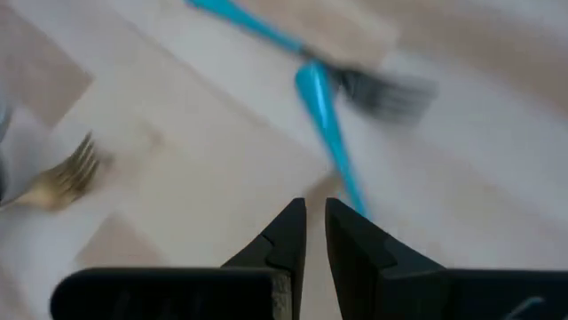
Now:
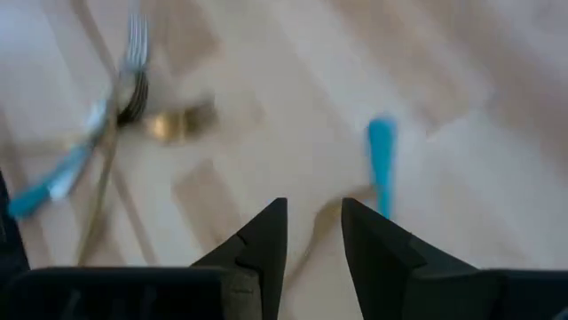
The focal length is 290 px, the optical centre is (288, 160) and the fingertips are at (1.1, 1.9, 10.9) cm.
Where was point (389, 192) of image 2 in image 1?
[353, 178]
